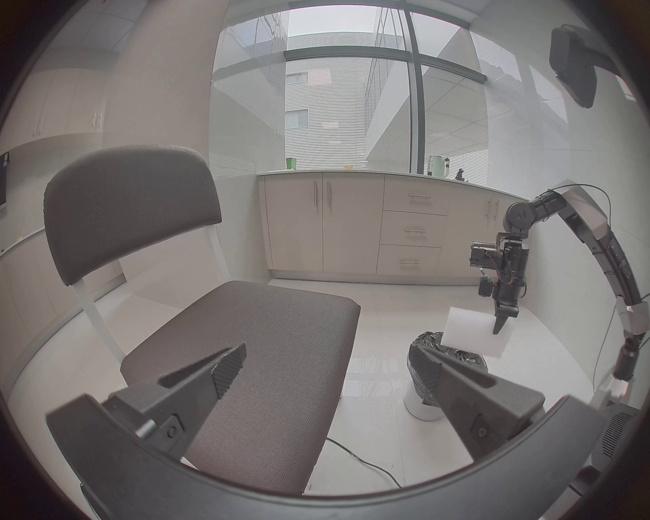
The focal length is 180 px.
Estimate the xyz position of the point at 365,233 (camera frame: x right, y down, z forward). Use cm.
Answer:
(26.2, -16.8, 109.3)

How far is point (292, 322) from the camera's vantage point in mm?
307

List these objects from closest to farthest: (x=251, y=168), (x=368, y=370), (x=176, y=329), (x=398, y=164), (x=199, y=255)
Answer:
(x=176, y=329), (x=368, y=370), (x=199, y=255), (x=251, y=168), (x=398, y=164)

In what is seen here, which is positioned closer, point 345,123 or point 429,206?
point 429,206

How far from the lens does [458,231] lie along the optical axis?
3.284ft

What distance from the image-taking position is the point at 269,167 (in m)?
1.137

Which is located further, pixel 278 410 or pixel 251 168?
pixel 251 168

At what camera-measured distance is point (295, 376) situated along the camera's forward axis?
21.0 cm

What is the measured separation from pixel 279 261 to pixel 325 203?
52.8cm

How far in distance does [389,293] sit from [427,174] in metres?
1.022

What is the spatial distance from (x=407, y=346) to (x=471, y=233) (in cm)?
90.6

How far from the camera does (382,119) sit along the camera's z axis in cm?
122.2

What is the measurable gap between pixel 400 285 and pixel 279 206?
1037 millimetres

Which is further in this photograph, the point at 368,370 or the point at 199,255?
the point at 199,255

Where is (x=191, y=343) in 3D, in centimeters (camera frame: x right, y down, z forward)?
(-22.9, 14.5, 24.1)

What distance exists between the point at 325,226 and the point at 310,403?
1007mm

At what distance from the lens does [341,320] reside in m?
0.318

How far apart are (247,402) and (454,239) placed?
1346mm

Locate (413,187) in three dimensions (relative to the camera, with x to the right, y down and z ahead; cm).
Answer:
(54.3, -43.4, 94.2)

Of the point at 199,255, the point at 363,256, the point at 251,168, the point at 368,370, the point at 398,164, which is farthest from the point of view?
the point at 398,164

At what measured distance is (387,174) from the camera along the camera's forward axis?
935mm

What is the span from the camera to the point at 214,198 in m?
0.384

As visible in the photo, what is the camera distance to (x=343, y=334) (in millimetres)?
289
